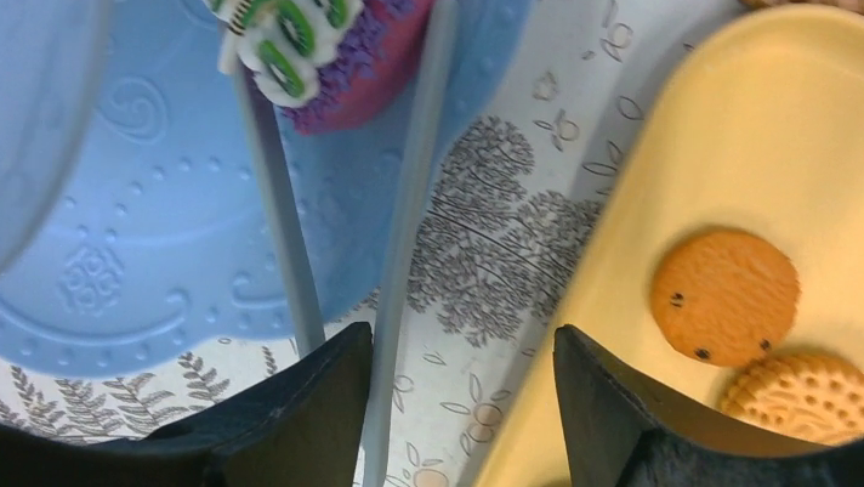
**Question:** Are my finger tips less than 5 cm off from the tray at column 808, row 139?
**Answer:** No

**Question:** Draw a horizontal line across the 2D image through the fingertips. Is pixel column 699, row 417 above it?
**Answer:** No

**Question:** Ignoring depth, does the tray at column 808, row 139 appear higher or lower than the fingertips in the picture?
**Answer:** Higher

